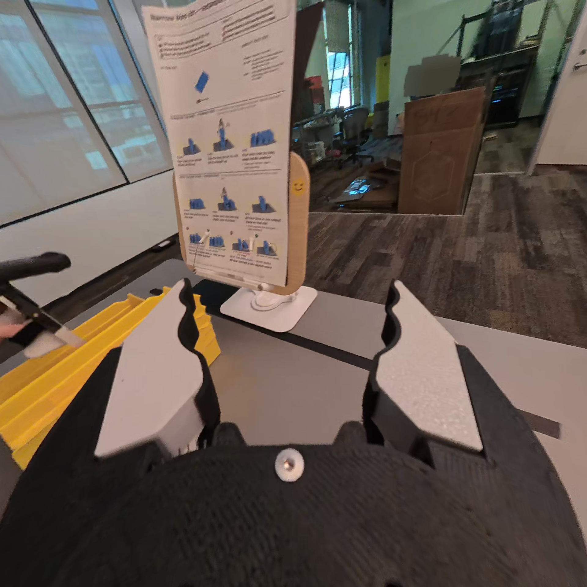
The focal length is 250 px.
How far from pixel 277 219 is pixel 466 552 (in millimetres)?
412

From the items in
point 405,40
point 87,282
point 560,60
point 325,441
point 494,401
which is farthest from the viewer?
point 405,40

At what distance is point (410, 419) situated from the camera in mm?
62

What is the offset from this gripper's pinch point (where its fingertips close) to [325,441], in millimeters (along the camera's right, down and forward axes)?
(48, 229, 207)

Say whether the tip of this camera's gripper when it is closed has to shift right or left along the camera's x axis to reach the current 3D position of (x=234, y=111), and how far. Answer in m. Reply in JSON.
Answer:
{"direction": "left", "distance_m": 0.095}

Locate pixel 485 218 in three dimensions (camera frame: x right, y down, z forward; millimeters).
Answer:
(1720, -675, 2204)

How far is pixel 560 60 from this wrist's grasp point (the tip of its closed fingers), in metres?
6.54

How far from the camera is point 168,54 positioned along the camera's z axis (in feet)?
1.40

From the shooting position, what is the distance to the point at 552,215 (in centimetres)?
202.8

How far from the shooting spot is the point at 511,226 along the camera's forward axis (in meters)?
2.03

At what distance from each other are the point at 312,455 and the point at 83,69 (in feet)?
12.13

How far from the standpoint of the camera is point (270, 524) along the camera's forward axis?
0.04 metres

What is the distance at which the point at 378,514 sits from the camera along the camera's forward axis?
0.143 feet

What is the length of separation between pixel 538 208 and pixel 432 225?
89.4cm

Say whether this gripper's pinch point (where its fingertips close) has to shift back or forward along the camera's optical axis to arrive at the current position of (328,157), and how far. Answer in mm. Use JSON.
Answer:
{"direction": "forward", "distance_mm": 4838}

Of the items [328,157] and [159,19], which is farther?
[328,157]

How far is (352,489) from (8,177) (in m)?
3.29

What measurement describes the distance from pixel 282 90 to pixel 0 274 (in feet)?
1.60

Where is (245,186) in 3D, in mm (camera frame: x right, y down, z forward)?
(-83, -186, 428)

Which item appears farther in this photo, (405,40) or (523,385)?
(405,40)

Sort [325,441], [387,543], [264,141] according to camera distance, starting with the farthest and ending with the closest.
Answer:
[264,141] → [325,441] → [387,543]

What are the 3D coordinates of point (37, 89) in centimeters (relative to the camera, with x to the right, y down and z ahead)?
(-219.3, -174.9, 210.7)

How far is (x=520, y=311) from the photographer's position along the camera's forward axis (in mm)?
1340

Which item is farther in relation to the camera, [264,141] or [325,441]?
[264,141]

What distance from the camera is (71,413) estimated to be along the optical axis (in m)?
0.06

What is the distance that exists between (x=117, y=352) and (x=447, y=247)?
2.30 metres

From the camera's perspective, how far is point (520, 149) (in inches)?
140.61
